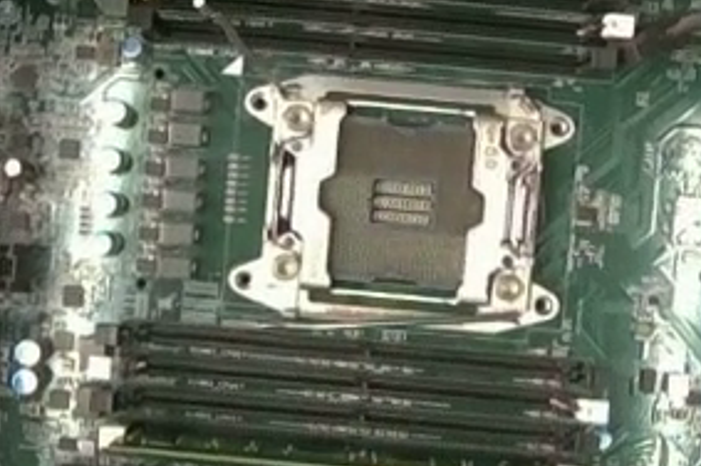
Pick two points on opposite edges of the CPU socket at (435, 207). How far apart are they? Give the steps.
Actual size: about 8.5 cm
Endpoints: (267, 194), (536, 215)
Size in pixels = sqrt((536 - 267)^2 + (215 - 194)^2) = 270 px
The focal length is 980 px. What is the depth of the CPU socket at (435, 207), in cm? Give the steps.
Depth = focal length * actual size / size in pixels = 980 * 8.5 / 270 = 30.9 cm
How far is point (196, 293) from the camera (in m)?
0.31
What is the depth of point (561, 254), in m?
0.31
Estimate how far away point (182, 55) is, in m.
0.31
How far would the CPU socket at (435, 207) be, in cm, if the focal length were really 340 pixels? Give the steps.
Depth = focal length * actual size / size in pixels = 340 * 8.5 / 270 = 10.7 cm
